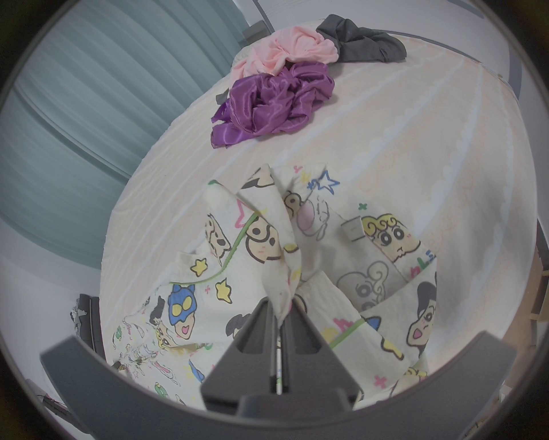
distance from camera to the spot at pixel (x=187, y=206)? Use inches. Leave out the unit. 9.0
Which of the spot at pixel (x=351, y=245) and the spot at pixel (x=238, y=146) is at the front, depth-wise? spot at pixel (x=351, y=245)
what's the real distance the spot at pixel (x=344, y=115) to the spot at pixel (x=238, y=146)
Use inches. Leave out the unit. 6.6
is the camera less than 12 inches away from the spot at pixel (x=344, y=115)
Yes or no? Yes.
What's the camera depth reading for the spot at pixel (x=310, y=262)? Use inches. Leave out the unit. 4.7
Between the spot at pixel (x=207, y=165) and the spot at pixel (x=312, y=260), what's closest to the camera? spot at pixel (x=312, y=260)
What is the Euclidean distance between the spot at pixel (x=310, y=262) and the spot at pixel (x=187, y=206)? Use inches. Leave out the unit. 8.5
